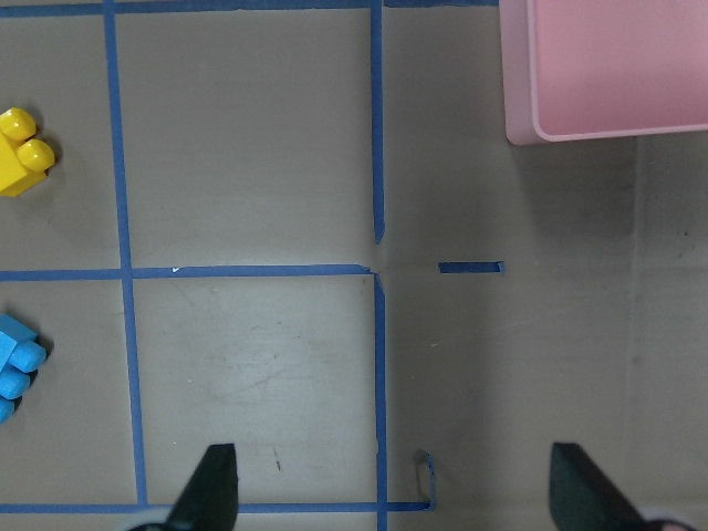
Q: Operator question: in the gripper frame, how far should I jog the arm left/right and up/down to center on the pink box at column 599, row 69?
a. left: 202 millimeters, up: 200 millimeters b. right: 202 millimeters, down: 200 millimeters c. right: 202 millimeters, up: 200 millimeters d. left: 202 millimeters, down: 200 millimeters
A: c.
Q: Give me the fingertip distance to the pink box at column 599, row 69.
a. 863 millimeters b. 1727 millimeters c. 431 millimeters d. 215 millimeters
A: c.
